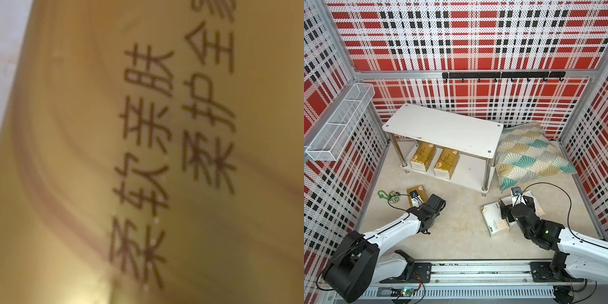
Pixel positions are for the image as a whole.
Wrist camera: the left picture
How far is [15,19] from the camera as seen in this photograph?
145 mm

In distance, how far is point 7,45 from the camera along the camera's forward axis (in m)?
0.142

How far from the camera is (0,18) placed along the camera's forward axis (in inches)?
5.70

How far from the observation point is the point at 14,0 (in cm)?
14.7
